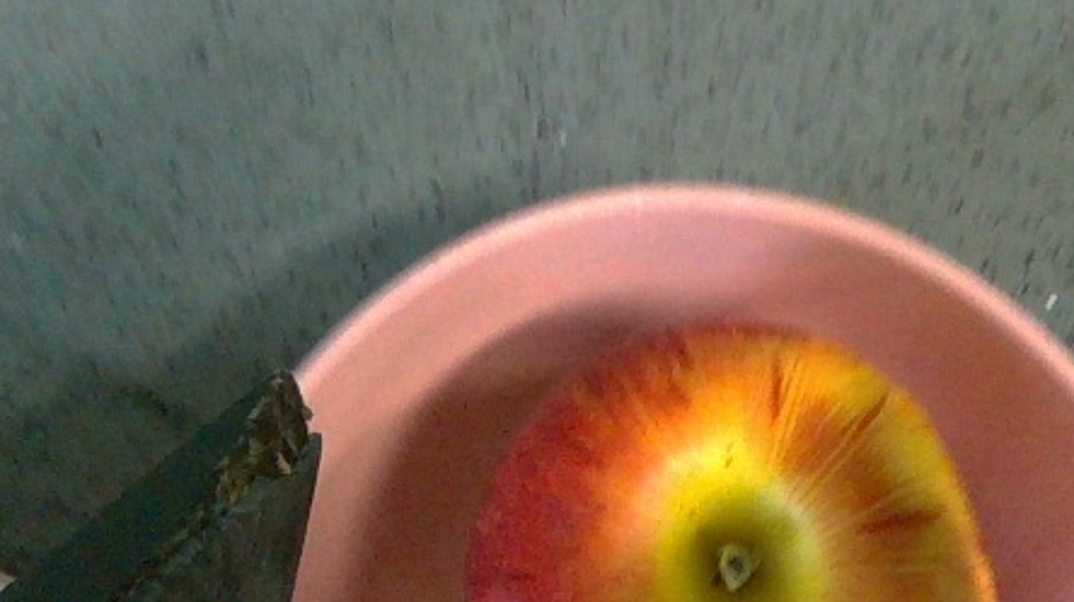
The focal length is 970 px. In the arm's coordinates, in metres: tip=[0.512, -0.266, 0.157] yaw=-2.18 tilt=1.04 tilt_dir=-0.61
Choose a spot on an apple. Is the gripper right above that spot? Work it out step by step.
Apple: pixel (731, 554)
Spot straight below the gripper: (676, 436)
Offset right in the picture ≈ 0.006 m
Offset up in the picture ≈ -0.014 m
Picture right, in the arm's axes = (cos(yaw), sin(yaw)) = (cos(-2.18), sin(-2.18)) = (-0.572, -0.820)
Picture up, in the arm's axes = (-sin(yaw), cos(yaw)) = (0.820, -0.572)
Move = offset right × picture right + offset up × picture up = 0.006 × (-0.572, -0.820) + (-0.014) × (0.820, -0.572) = (-0.015, 0.003) m
Goal = tip + move = (0.512, -0.266) + (-0.015, 0.003) = (0.497, -0.263) m
Length of the move = √((-0.015)² + 0.003²) = 0.015 m
Lined up (within 0.02 m)? 0.015 < 0.02, so yes
